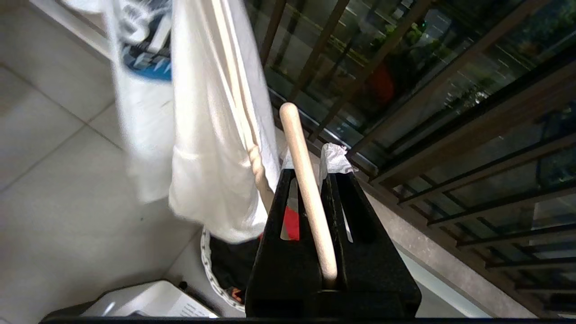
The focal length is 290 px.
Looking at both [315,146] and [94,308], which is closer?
[94,308]

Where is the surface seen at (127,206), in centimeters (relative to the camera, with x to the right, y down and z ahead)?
(-61.0, 17.2, 108.9)

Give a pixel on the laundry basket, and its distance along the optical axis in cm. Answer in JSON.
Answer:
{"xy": [208, 257], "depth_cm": 75.8}

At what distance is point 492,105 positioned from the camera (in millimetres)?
592

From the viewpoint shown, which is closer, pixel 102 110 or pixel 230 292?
pixel 230 292

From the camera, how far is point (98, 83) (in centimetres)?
124.5

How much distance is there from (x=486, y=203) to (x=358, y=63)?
551 millimetres

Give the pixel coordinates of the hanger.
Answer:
(306, 189)

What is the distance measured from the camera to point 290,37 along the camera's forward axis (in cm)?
76.9

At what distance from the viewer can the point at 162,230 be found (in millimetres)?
1087

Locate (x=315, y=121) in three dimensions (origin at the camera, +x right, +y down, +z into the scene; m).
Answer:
(0.087, -0.132, 0.976)

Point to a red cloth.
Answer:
(292, 222)

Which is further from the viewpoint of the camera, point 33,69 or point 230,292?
point 33,69

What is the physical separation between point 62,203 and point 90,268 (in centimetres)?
26.1

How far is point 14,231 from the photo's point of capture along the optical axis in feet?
3.198

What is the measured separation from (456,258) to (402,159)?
1.463 feet

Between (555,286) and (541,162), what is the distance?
59.7cm

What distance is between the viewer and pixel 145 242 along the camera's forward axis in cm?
105.9

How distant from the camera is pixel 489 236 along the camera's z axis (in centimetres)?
93.7

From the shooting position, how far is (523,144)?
0.631 meters
